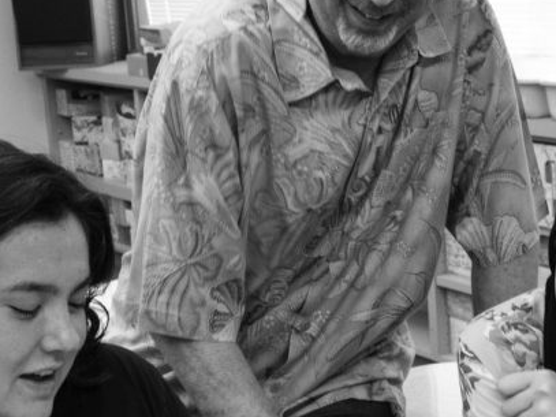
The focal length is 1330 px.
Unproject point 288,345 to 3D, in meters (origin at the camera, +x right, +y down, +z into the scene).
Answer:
(0.02, 0.20, 1.95)

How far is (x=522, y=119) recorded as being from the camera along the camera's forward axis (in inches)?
82.3

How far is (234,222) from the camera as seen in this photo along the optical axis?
1.83 meters

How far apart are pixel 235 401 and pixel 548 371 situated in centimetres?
45

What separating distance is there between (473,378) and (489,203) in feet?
1.63

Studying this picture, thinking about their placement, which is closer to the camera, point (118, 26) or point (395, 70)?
point (395, 70)

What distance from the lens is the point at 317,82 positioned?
73.5 inches

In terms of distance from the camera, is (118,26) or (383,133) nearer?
(383,133)

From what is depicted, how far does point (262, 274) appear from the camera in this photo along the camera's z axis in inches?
76.2

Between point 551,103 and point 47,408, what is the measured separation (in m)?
2.43

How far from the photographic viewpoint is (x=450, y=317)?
169 inches

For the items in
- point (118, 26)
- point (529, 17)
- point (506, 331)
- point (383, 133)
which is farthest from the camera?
point (118, 26)

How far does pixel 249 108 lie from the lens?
1.85 m

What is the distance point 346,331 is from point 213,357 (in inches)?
9.3

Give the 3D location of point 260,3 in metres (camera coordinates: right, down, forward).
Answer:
(-0.03, -0.29, 1.90)

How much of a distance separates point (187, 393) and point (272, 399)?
0.15 meters

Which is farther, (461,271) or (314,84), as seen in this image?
(461,271)

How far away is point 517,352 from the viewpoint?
1.63 metres

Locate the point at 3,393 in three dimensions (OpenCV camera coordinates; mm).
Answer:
(-273, 183, 1318)

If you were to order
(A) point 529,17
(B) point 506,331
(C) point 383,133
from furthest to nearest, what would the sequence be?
(A) point 529,17 > (C) point 383,133 > (B) point 506,331

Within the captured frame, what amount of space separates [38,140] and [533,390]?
5.22 meters

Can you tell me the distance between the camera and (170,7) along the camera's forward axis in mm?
5962

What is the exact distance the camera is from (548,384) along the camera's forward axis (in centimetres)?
152
